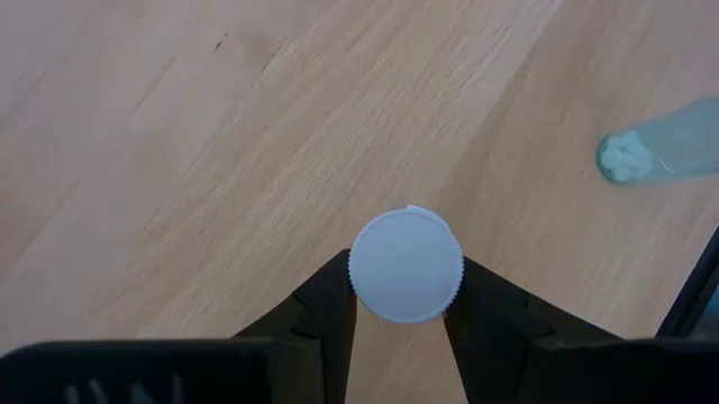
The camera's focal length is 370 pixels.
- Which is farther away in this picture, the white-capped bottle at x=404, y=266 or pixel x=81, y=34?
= pixel x=81, y=34
